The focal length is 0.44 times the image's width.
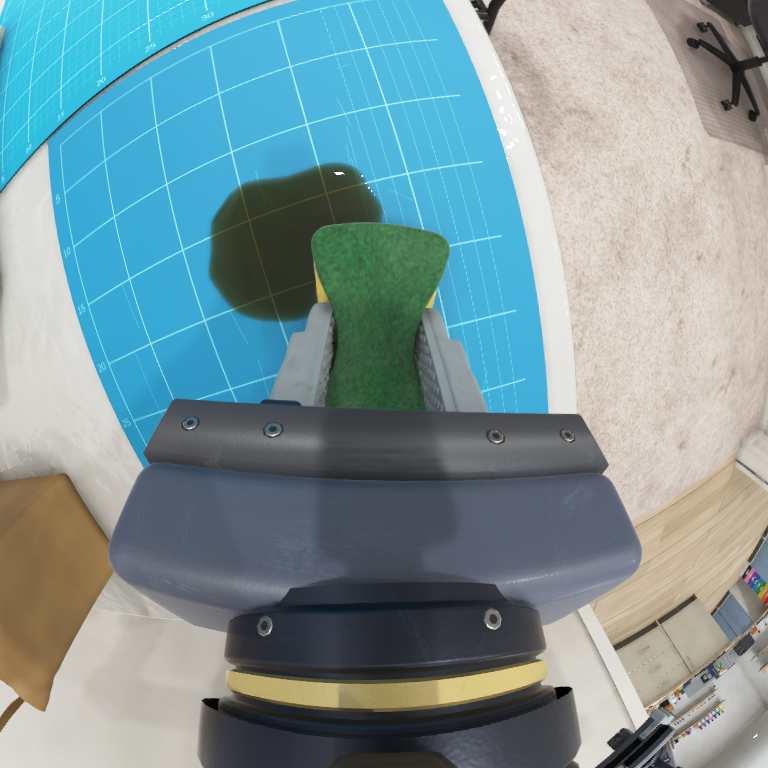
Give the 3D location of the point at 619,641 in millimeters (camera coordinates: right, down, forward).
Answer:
(2411, 2636, 2130)

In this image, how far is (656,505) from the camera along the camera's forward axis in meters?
1.354

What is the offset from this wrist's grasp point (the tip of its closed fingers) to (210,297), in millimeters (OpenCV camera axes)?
(-107, -26, 32)

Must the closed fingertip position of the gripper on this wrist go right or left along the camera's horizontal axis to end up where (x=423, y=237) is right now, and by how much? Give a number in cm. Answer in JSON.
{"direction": "right", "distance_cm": 2.1}

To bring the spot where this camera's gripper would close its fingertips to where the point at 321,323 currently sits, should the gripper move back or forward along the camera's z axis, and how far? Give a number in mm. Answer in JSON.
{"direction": "back", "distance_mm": 25}

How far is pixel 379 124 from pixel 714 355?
5.988ft

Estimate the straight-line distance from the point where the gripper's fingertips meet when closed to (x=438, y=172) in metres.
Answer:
0.106

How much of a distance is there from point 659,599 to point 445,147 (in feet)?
12.059

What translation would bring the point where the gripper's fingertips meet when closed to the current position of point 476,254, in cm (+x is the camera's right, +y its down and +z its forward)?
(6.2, -5.1, 3.3)

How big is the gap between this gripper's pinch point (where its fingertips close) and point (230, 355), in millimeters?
108

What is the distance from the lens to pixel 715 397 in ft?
3.760

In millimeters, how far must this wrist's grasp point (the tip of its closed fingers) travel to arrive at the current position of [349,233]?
45

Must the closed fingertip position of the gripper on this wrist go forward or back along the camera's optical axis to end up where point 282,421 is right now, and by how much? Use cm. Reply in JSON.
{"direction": "back", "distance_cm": 8.8}

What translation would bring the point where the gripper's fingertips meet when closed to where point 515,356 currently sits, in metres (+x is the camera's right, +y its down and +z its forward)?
(0.094, 0.011, 0.058)

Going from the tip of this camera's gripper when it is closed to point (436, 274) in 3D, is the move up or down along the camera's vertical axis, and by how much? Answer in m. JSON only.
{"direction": "up", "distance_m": 0.018}

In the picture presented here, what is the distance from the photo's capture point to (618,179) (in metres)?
0.808

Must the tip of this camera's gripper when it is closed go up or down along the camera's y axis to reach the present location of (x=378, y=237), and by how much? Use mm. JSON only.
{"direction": "up", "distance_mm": 34}

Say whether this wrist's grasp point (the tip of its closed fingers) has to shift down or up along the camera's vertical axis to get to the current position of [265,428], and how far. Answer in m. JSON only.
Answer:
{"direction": "down", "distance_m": 0.039}

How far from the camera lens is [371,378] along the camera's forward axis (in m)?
0.158

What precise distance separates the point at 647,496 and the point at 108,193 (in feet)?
6.819
